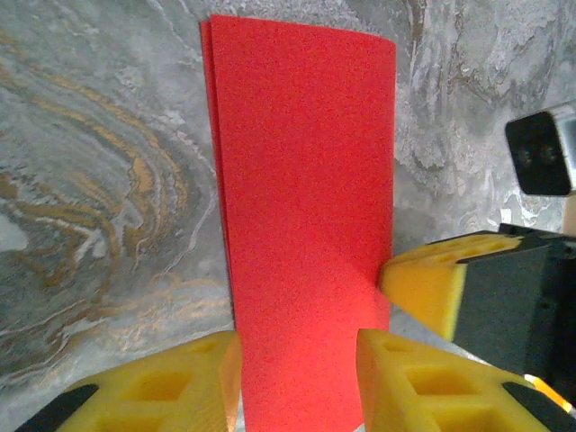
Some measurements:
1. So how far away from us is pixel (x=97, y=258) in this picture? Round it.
0.10 meters
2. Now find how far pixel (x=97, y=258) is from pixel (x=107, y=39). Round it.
0.06 meters
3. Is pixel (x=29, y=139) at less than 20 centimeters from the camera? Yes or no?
Yes
